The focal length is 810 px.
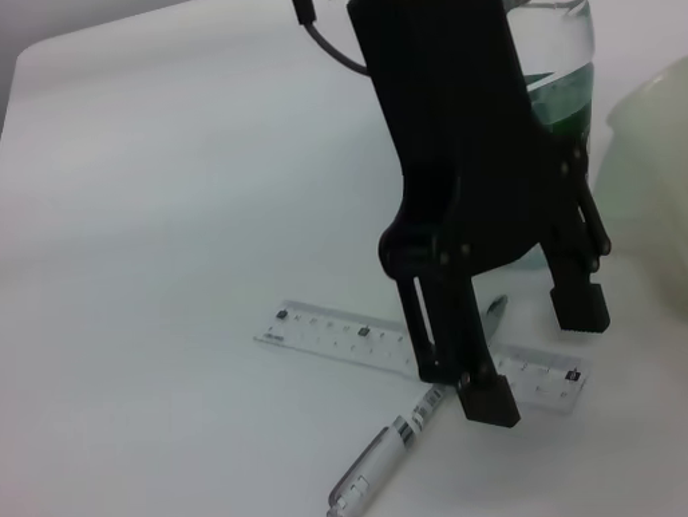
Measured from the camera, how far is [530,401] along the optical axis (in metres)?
0.341

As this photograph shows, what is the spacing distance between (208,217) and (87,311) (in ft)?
0.306

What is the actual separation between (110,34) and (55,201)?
0.258 meters

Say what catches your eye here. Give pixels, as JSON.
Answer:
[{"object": "clear plastic ruler", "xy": [390, 344]}]

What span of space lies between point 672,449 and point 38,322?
0.322m

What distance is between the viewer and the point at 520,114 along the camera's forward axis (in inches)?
10.71

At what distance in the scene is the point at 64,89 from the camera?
663mm

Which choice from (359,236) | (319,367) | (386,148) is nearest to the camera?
(319,367)

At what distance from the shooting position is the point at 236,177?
0.520 m

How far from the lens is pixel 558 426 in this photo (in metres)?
0.333

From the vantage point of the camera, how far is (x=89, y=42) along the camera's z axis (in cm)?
72.8

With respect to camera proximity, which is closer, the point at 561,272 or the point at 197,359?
the point at 561,272

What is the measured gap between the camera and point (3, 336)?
17.26 inches

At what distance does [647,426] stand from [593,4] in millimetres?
387

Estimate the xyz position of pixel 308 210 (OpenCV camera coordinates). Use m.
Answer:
(-0.021, -0.028, 0.478)

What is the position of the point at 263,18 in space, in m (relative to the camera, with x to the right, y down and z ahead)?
(-0.069, -0.205, 0.701)

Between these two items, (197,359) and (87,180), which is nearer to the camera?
(197,359)

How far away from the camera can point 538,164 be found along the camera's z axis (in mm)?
283
